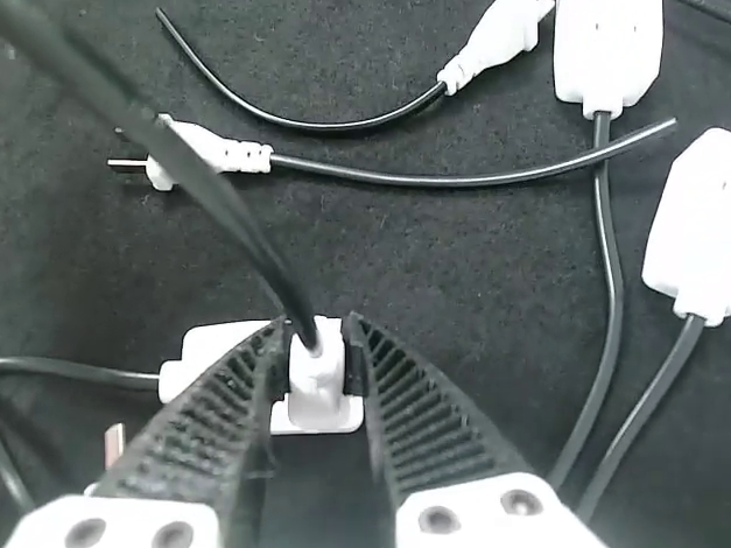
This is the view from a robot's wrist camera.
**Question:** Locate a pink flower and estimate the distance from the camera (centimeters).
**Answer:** no pink flower in view

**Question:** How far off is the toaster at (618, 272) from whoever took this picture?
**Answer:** can't see any toaster

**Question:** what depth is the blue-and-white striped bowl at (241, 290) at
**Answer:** not in view

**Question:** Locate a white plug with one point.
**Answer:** (315, 369)

